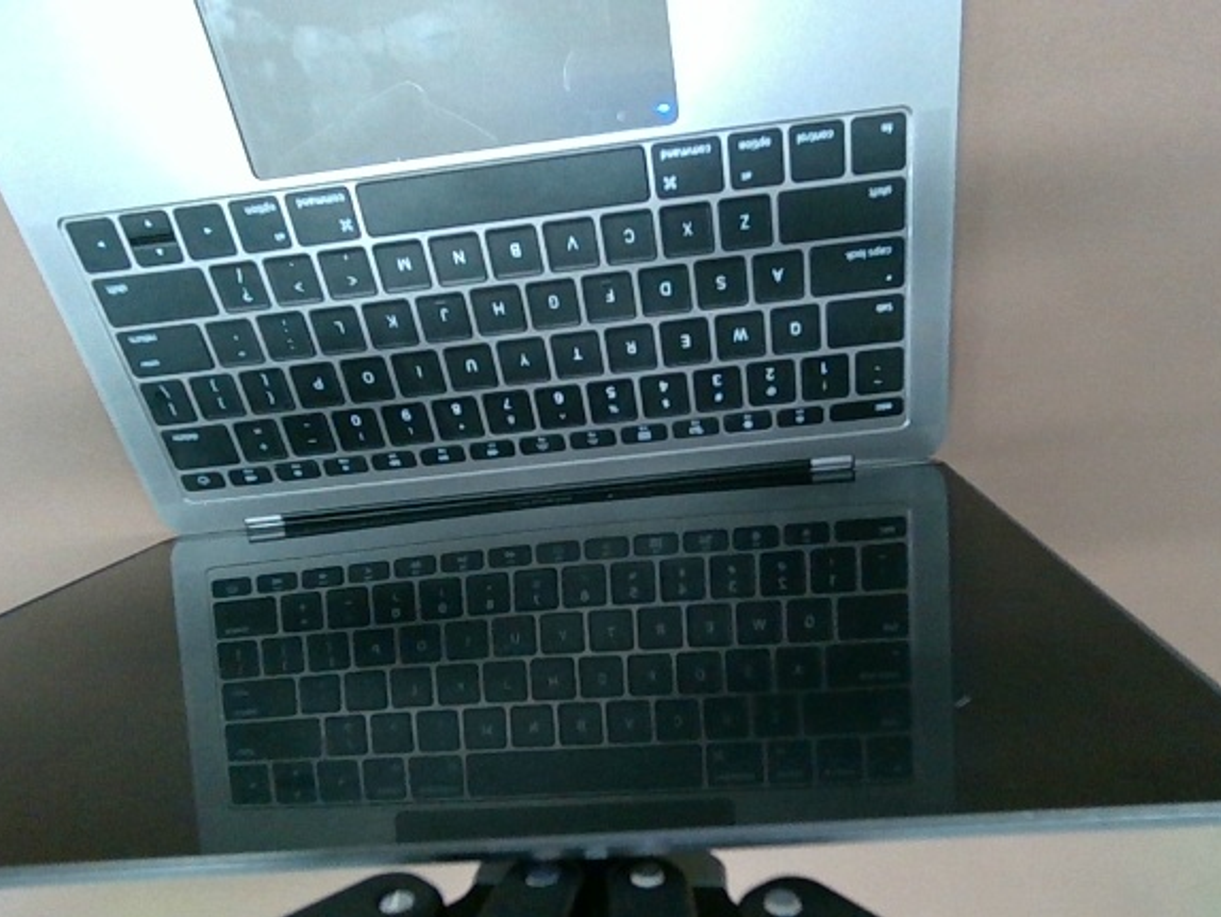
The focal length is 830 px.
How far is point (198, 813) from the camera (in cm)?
13.3
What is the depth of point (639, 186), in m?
0.259
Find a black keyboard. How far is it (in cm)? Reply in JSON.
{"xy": [698, 292], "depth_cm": 27.5}
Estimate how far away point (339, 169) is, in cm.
25.7
